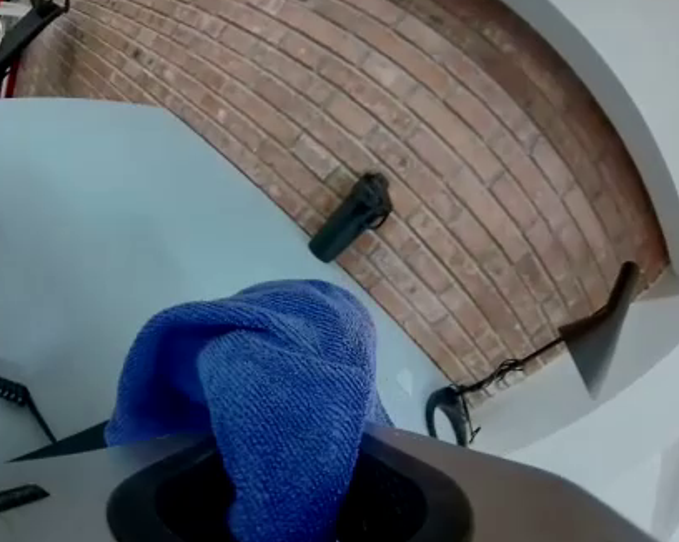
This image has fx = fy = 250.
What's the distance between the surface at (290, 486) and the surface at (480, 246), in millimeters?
579 mm
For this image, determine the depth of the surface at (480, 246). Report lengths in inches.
20.7 in
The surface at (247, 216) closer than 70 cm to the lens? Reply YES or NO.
YES
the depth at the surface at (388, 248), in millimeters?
573 mm
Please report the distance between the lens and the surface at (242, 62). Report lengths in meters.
0.492 m
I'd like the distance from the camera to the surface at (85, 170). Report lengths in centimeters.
23.8 cm
